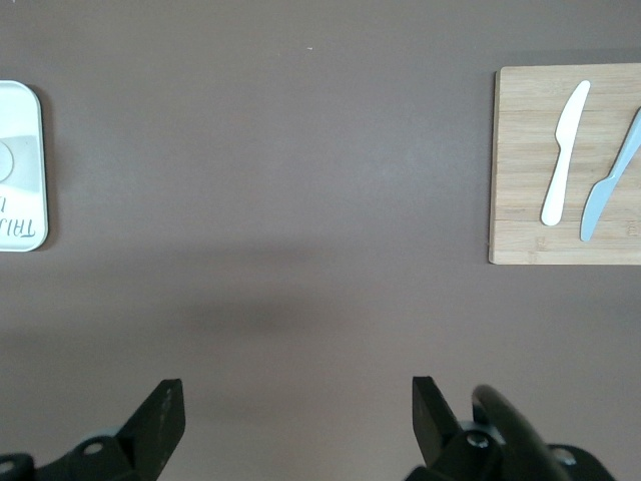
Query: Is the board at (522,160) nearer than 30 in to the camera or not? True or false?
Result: true
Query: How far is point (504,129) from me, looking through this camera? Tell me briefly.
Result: Around 18.2 in.
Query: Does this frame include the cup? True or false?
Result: false
